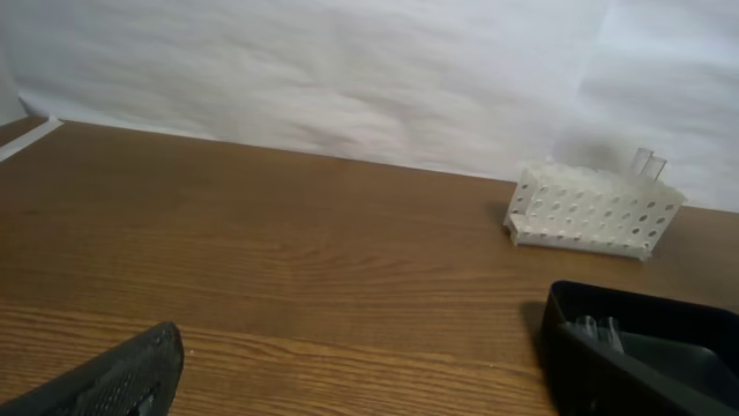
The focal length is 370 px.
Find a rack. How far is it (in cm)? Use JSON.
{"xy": [589, 210], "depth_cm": 45.0}
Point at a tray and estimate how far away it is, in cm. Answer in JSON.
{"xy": [577, 370], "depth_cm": 8.2}
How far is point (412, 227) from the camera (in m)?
0.478
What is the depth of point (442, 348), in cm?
31.9
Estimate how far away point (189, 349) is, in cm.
28.8
